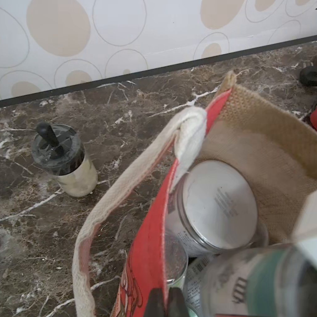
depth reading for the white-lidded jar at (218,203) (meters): 0.195
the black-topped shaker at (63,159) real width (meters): 0.058
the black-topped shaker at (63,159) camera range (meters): 0.271
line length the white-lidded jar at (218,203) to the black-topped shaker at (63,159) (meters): 0.203
